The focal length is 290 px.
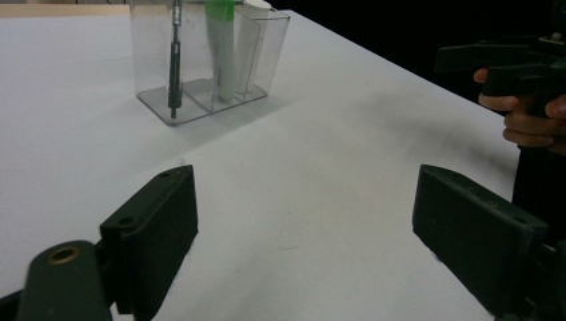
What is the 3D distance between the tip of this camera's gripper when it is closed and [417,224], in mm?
41

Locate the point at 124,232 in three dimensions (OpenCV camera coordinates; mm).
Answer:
(-35, 16, 63)

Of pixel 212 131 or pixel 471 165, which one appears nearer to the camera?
pixel 212 131

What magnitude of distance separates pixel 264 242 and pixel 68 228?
11.2 cm

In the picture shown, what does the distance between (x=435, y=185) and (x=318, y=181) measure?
0.159 m

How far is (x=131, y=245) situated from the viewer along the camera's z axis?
0.063 metres

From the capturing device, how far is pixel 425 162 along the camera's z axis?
31.5cm

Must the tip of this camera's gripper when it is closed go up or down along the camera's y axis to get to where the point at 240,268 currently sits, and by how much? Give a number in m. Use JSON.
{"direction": "down", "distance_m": 0.055}

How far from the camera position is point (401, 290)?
18.7 cm

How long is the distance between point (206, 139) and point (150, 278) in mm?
185

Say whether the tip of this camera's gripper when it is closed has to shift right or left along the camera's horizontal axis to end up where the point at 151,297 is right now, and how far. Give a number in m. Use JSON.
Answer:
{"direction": "left", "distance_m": 0.041}

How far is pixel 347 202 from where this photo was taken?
23.4 cm

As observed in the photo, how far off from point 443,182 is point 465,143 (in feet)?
1.153

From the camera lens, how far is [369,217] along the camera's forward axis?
0.229m

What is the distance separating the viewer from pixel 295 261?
0.597 ft

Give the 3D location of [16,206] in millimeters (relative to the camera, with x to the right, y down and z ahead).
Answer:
(-148, 25, 160)

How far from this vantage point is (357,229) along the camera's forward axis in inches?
8.49

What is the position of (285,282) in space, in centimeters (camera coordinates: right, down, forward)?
(0.1, 7.1, 16.9)

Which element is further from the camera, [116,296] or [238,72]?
[238,72]

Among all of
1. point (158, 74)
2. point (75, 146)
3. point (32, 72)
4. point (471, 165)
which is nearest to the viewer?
point (75, 146)

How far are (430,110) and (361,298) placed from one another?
0.344m

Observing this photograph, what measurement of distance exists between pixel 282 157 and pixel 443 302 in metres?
0.158

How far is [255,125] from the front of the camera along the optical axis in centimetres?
28.2

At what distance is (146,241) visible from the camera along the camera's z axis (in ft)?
0.218

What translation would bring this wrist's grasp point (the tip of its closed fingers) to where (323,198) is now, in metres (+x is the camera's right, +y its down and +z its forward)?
(0.023, 0.023, 0.117)

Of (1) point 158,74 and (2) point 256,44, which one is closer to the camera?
(1) point 158,74

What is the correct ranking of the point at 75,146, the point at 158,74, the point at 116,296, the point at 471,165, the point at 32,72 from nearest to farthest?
the point at 116,296 < the point at 75,146 < the point at 158,74 < the point at 32,72 < the point at 471,165
